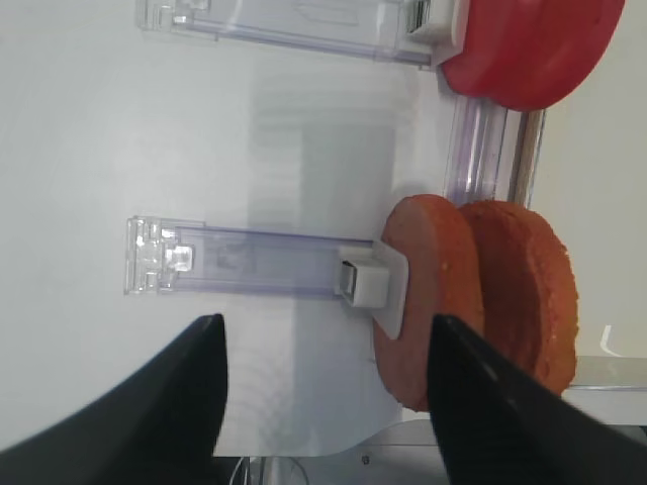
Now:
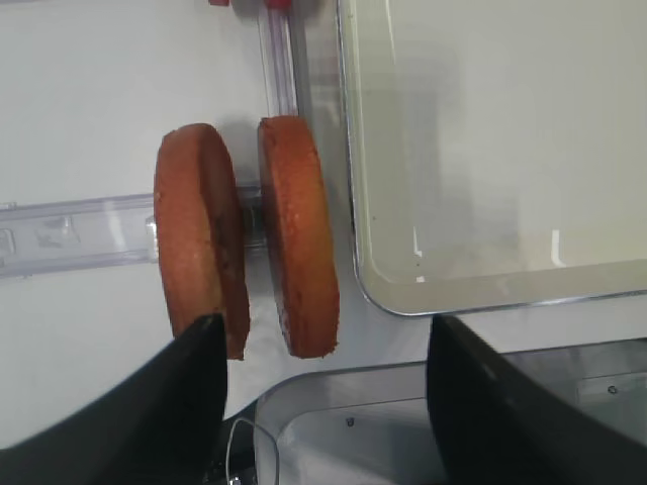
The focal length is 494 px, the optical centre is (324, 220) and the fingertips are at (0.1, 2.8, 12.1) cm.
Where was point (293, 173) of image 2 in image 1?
[550, 264]
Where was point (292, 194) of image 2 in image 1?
[551, 283]
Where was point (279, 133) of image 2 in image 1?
[528, 224]
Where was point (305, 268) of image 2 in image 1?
[557, 348]
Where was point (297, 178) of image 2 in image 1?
[558, 270]
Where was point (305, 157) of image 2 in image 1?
[558, 251]
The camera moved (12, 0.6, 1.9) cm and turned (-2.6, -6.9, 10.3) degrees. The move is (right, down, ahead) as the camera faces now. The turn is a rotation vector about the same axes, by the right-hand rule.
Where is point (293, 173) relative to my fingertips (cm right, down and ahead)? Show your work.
In image 1: (550, 264)
Lens distortion: small
With the camera's turn undone = (550, 264) rotated by (2.6, 6.9, -10.3) degrees = (628, 194)
Disparity in x = 628 - 293 = 335 px
Pixels from centre = 628 - 324 = 304 px
Depth = (focal length · move right - pixels from centre · move ahead) / disparity = (494 · 12 - 304 · 1.9) / 335 = (5928 - 577.6) / 335 = 5350.4 / 335 = 16.0 cm
Right of the camera = (x - centre x) · depth / focal length = (293 - 324) · 16.0 / 494 = -1.0 cm
Down from the camera = (y - centre y) · depth / focal length = (173 - 220) · 16.0 / 494 = -1.5 cm
From the fingertips = (right, down, depth) - fingertips = (-1.0, -1.5, 16.0) - (0.1, 2.8, 12.1) = (-1.1, -4.3, 3.9) cm
Between the fingers? no
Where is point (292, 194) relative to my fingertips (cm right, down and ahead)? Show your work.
In image 1: (551, 283)
Lens distortion: small
With the camera's turn undone = (551, 283) rotated by (2.6, 6.9, -10.3) degrees = (633, 214)
Disparity in x = 633 - 292 = 341 px
Pixels from centre = 633 - 324 = 309 px
Depth = (focal length · move right - pixels from centre · move ahead) / disparity = (494 · 12 - 309 · 1.9) / 341 = (5928 - 587.1) / 341 = 5340.9 / 341 = 15.7 cm
Right of the camera = (x - centre x) · depth / focal length = (292 - 324) · 15.7 / 494 = -1.0 cm
Down from the camera = (y - centre y) · depth / focal length = (194 - 220) · 15.7 / 494 = -0.8 cm
From the fingertips = (right, down, depth) - fingertips = (-1.0, -0.8, 15.7) - (0.1, 2.8, 12.1) = (-1.1, -3.6, 3.6) cm
Between the fingers? no
